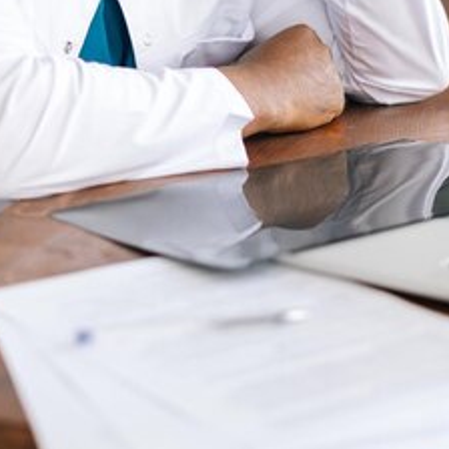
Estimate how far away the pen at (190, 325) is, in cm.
86.9
